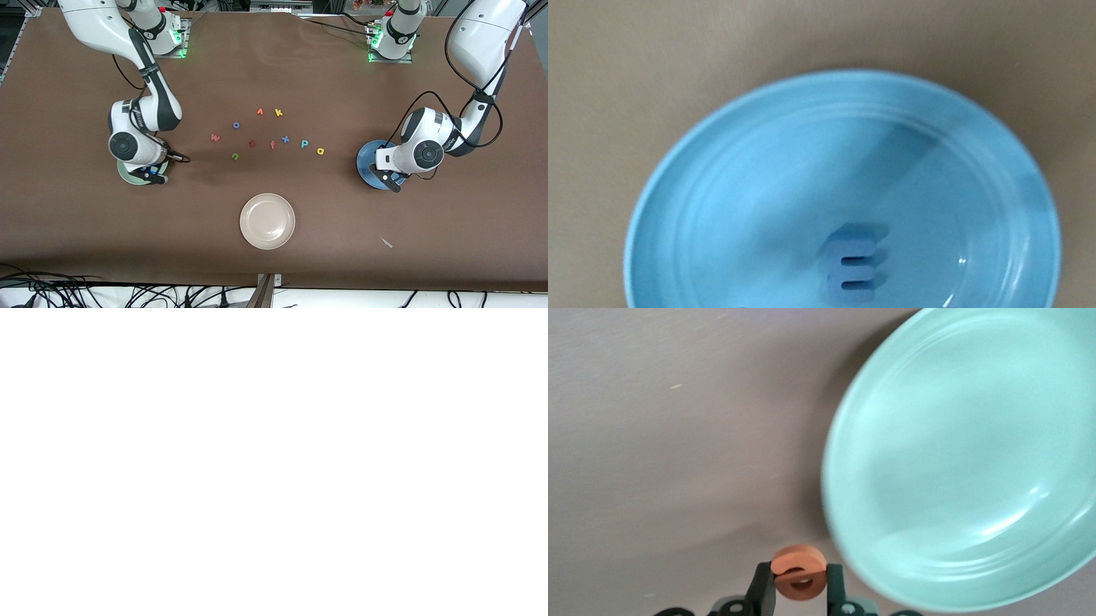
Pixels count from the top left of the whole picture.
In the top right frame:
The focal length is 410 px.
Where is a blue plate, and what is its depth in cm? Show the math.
Position in the image: (718, 186)
Endpoints: (626, 244), (1059, 244)
Size in pixels = 1059 - 626 = 433 px
Physical size ≈ 19.0 cm
Distance from the camera = focal length · physical size / size in pixels = 410 · 19.0 / 433 = 18.0 cm
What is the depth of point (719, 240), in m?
0.19
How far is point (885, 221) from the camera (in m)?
0.20
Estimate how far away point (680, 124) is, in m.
0.18
